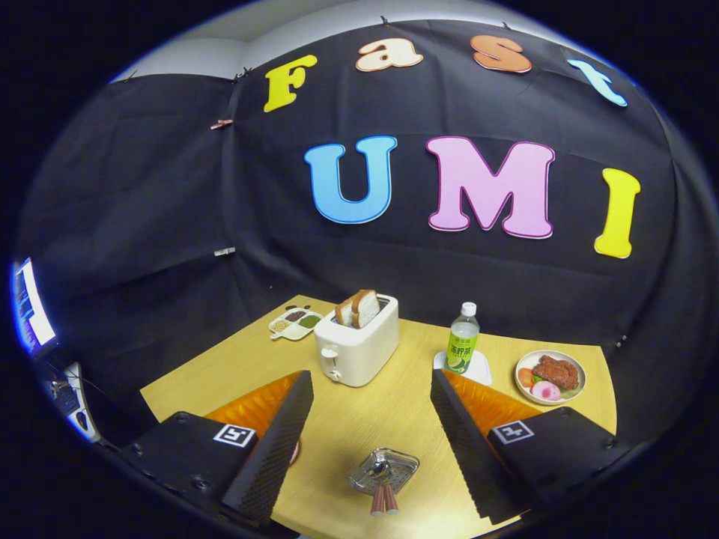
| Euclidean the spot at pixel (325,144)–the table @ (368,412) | 87 cm |
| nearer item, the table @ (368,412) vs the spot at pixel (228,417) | The spot at pixel (228,417) |
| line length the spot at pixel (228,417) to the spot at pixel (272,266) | 100 cm |
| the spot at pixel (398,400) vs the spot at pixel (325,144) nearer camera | The spot at pixel (398,400) |
